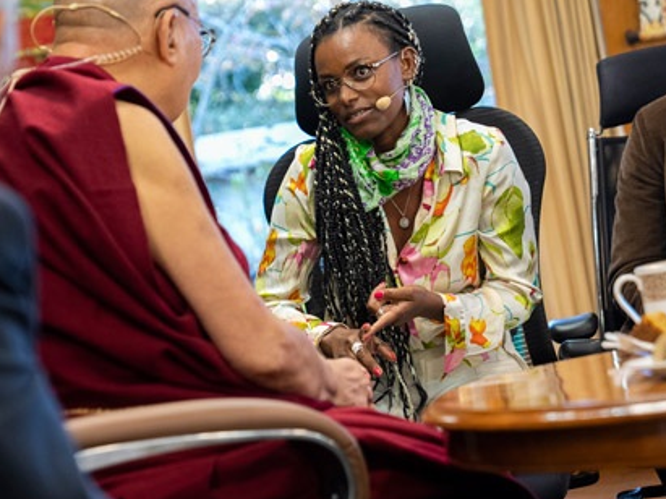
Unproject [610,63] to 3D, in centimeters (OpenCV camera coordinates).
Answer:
(75, -50, 384)

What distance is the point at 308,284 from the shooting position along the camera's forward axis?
9.89 ft

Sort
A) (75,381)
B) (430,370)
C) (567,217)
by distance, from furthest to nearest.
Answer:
(567,217) > (430,370) > (75,381)

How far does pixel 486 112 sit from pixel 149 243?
165 cm

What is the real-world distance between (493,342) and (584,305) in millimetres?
2855

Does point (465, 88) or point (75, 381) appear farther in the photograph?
point (465, 88)

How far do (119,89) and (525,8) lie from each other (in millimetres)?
3758

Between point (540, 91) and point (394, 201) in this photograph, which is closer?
point (394, 201)

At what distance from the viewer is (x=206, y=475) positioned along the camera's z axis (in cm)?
174

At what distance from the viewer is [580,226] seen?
542cm

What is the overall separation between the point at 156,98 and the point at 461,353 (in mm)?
859

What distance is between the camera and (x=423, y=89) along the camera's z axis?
10.6ft

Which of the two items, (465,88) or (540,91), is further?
(540,91)

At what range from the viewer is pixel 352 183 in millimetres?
2920

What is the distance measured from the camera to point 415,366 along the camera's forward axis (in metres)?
2.81

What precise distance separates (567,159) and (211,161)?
5.19 ft

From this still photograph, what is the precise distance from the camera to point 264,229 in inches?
240

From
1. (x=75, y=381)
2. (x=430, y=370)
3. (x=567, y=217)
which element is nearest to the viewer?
(x=75, y=381)

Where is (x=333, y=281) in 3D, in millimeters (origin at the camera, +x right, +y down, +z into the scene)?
(0, 65, 2918)

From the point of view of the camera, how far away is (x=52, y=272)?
1792mm

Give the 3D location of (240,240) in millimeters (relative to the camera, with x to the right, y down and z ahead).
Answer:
(-397, -38, 6079)

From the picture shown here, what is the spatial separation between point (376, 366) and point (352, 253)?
0.33 meters

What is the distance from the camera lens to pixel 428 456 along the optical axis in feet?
6.12
